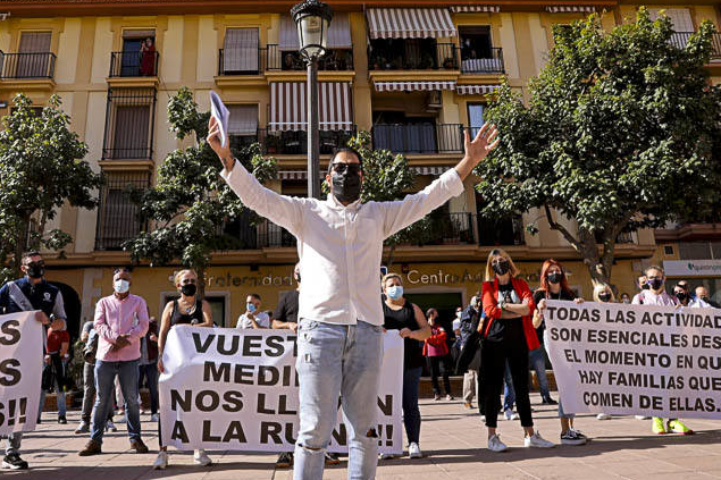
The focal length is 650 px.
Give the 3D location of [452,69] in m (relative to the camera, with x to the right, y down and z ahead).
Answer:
(3.28, -6.24, 23.35)

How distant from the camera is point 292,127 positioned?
2221cm

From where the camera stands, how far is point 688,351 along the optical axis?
747 centimetres

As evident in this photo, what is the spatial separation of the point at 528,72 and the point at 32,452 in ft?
69.5

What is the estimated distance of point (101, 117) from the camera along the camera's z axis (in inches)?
870

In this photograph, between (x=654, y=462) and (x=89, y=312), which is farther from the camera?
(x=89, y=312)

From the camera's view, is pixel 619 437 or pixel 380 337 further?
pixel 619 437

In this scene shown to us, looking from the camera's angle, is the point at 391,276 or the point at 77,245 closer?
the point at 391,276

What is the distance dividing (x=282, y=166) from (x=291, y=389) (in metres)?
16.3

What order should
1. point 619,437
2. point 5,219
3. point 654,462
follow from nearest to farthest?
point 654,462, point 619,437, point 5,219

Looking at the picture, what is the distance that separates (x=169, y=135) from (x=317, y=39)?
1565 centimetres

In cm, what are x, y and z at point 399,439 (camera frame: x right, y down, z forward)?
(32, 177, 611)

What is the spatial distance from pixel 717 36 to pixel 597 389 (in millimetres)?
22743

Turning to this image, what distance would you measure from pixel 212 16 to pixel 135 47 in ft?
10.3

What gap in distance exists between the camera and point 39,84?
2181cm

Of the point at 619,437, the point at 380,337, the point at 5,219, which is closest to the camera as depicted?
the point at 380,337

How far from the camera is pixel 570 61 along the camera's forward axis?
19.0 metres

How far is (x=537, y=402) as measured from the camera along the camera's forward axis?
39.8ft

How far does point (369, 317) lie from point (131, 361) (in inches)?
173

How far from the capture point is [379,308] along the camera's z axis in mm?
3254

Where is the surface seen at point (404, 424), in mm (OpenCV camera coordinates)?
(417, 1834, 6819)

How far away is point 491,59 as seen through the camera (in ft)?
78.9

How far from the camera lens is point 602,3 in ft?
80.7
